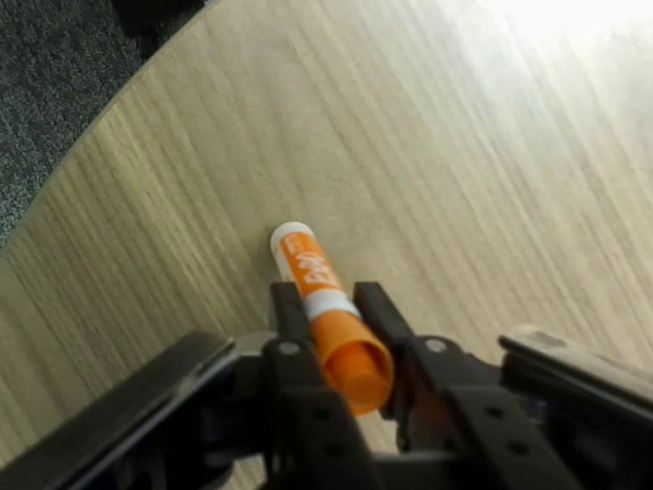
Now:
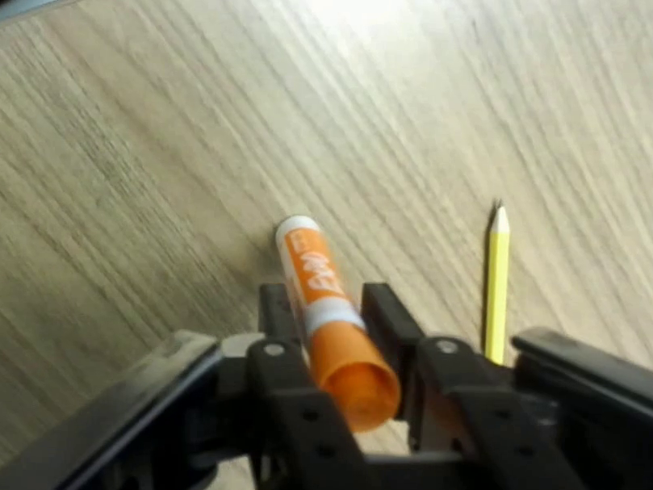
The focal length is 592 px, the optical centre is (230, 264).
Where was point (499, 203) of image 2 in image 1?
out of view
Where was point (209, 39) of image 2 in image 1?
out of view
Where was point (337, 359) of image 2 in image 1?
moved
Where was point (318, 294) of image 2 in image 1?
moved
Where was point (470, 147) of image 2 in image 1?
out of view
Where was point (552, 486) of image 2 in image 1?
on the gripper
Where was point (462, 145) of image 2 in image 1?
out of view
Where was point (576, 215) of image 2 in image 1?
out of view
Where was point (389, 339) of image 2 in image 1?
on the gripper
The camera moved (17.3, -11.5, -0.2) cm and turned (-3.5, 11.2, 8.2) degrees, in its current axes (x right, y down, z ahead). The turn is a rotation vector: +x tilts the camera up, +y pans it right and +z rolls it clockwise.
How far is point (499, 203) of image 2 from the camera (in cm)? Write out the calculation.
Match in image 1: out of view, so can't triangulate
Estimated depth ≈ 24.5 cm
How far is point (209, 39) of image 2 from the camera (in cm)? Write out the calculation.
Match in image 1: out of view, so can't triangulate
Estimated depth ≈ 21.7 cm
